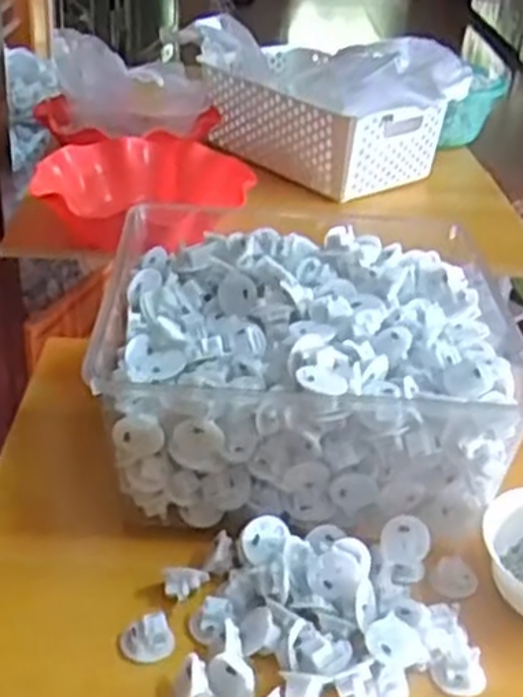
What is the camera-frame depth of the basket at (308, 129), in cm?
119.0
